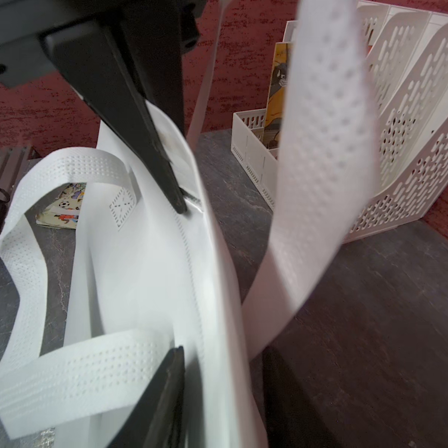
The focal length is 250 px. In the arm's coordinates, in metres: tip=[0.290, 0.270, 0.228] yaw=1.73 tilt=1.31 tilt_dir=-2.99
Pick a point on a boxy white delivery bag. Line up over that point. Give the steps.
Boxy white delivery bag: at (109, 355)
Where the gripper would land: (222, 362)
Offset right in the image: about -0.045 m
Offset up in the image: about 0.003 m
Image right, in the arm's axes = (cos(yaw), sin(yaw)) = (cos(1.73), sin(1.73)) = (-0.159, 0.987)
Image up, in the arm's axes = (-sin(yaw), cos(yaw)) = (-0.987, -0.159)
Move = offset right * image right + offset up * image up = -0.045 * (-0.159, 0.987) + 0.003 * (-0.987, -0.159) = (0.004, -0.045) m
Goal = tip + move = (0.290, 0.270) + (0.004, -0.045) = (0.294, 0.225) m
Distance to move = sqrt(0.004^2 + (-0.045)^2) = 0.045 m
Lined up before the move (within 0.02 m)? 0.045 >= 0.02, so no
